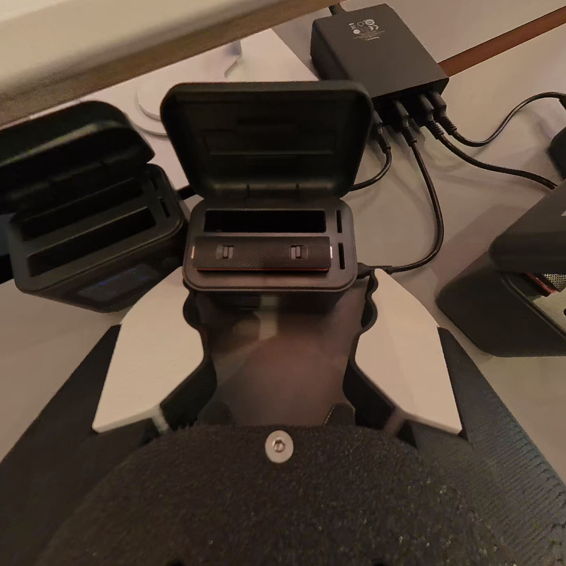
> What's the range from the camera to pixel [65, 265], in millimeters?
approximately 103 mm
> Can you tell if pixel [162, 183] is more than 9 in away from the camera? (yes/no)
no
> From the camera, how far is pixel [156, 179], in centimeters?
approximately 11.7 cm
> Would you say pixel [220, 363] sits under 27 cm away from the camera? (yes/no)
yes
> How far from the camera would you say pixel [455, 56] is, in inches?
approximately 8.6 in
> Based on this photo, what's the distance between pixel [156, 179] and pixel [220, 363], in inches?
approximately 4.0 in
